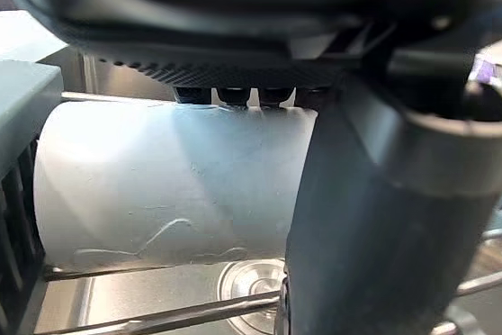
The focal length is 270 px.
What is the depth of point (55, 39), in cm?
31.3
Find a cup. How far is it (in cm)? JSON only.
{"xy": [171, 176], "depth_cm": 8.2}
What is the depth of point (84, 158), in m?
0.081
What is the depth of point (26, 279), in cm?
8.3
